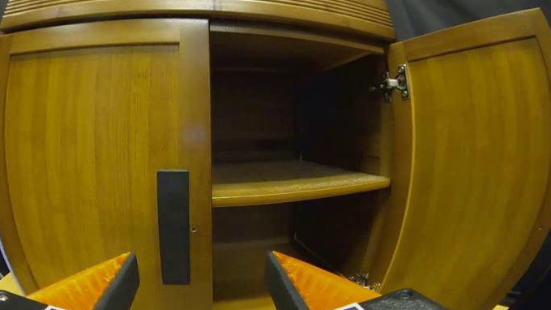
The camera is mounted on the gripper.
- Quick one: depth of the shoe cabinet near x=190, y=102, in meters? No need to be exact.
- 0.25m, roughly.
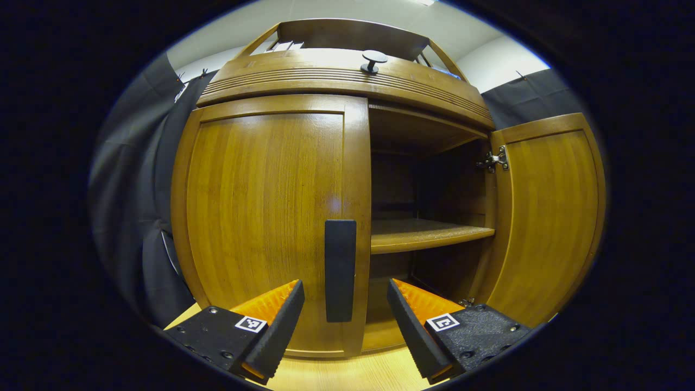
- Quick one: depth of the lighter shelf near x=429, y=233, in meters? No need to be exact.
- 0.28m, roughly.
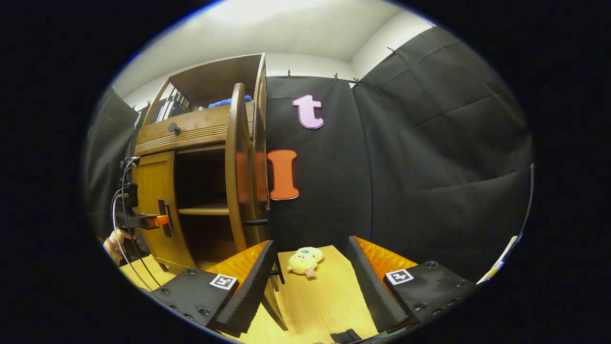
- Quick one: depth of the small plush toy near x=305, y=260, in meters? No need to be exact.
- 0.58m, roughly.
